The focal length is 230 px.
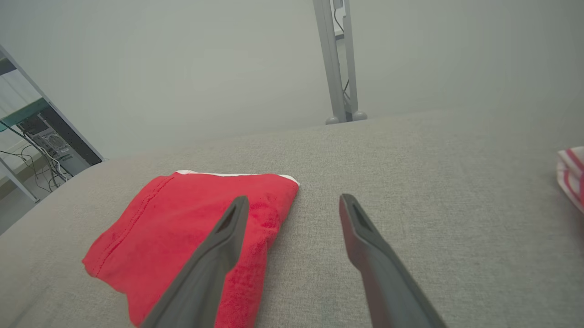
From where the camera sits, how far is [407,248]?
166 mm

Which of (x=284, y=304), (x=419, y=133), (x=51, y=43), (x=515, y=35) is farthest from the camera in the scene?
(x=51, y=43)

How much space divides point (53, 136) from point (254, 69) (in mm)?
1118

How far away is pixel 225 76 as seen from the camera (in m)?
0.613

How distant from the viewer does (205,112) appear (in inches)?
27.51

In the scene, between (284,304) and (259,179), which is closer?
(284,304)

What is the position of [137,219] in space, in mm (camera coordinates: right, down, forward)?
(-142, 52, 205)

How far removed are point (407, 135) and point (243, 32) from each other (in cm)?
45.8

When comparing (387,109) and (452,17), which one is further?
(387,109)

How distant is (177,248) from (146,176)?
287 mm

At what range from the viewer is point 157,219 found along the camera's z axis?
196 millimetres

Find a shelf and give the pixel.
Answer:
(24, 115)

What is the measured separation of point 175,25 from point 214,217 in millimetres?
574

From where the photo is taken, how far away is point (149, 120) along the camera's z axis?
75.4cm

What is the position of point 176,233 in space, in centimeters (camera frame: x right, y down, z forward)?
(-8.8, 5.5, 17.2)

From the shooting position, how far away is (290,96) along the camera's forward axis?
2.039 ft

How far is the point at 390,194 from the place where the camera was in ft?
0.686

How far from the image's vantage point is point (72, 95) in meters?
0.724
